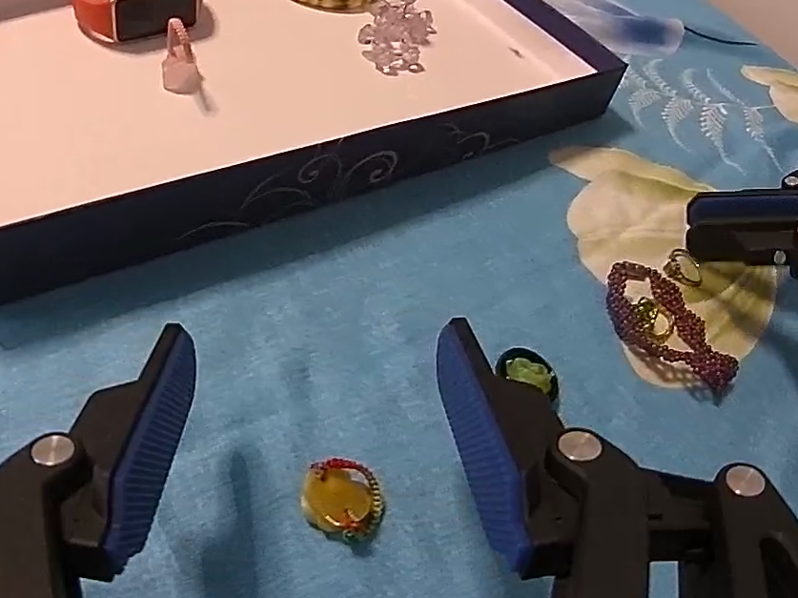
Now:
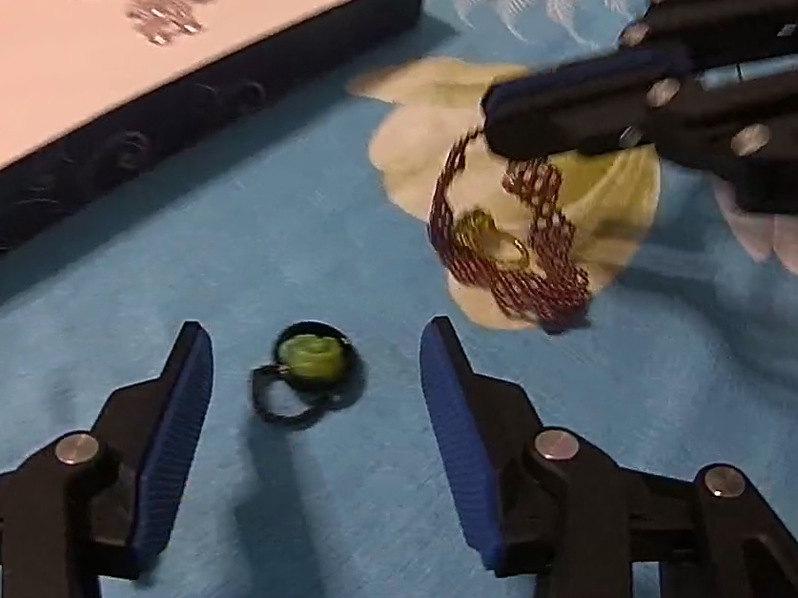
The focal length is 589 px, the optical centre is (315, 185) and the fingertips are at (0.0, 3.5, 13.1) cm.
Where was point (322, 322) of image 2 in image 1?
[534, 351]
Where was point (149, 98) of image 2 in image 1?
[405, 126]
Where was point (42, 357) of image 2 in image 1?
[282, 335]
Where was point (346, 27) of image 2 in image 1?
[556, 104]
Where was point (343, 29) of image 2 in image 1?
[553, 105]
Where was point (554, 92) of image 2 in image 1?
[741, 217]
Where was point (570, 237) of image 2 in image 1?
[705, 323]
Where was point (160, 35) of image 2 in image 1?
[388, 66]
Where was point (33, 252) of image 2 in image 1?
[274, 236]
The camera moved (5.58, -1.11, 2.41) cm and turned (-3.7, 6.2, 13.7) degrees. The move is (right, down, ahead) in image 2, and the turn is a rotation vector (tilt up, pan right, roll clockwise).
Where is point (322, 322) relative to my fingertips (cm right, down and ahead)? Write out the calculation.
Match in image 1: (534, 351)
Lens distortion: too large to triangulate
Depth by eye ≈ 15.7 cm
Right of the camera = (x − centre x) × depth / focal length = (322 − 315) × 15.7 / 589 = 0.2 cm
Down from the camera = (y − centre y) × depth / focal length = (322 − 185) × 15.7 / 589 = 3.7 cm
Offset = (right, down, depth) − fingertips = (0.2, 3.7, 15.7) − (0.0, 3.5, 13.1) = (0.2, 0.2, 2.6) cm
Would closing now pinch that exact spot? no
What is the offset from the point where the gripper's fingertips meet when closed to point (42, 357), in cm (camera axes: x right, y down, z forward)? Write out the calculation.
Match in image 1: (282, 335)
Lens distortion: too large to triangulate
Depth by eye ≈ 14.2 cm
Right of the camera ≈ -7.4 cm
Down from the camera ≈ 4.6 cm
Offset = (right, down, depth) − fingertips = (-7.4, 4.6, 14.2) − (0.0, 3.5, 13.1) = (-7.4, 1.1, 1.1) cm
Would closing now pinch that exact spot? no
